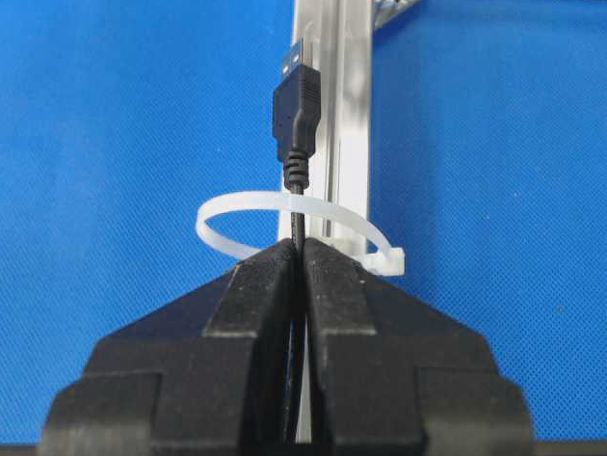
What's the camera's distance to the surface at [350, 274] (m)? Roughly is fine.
approx. 0.12 m

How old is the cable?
I can't tell how old the cable is from a photo.

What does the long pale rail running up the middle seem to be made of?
It looks like it's made of silvery metal, possibly aluminium.

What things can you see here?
USB cable, white zip tie, metal rail, black gripper, blue surface

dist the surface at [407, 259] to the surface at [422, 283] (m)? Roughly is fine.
approx. 0.01 m

